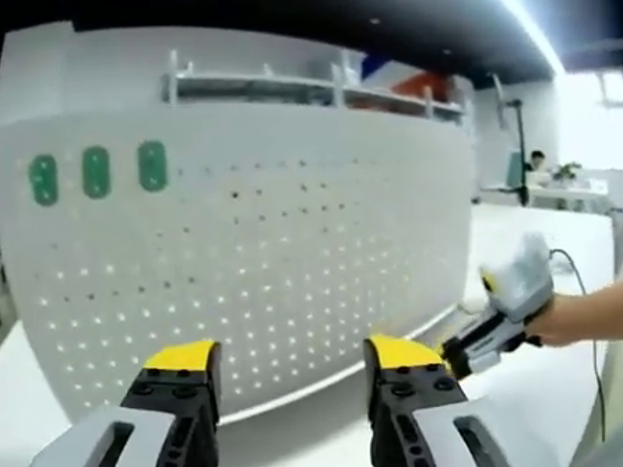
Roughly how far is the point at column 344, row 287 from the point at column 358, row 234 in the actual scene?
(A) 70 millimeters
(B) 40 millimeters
(A)
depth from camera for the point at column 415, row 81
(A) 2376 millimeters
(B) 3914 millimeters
(B)
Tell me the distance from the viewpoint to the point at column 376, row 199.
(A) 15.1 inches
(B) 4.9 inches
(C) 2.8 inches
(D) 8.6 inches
(A)
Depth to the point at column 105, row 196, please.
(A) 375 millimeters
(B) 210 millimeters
(B)
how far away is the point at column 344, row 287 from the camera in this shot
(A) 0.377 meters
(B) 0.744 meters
(A)
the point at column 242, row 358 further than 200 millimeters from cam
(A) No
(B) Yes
(B)
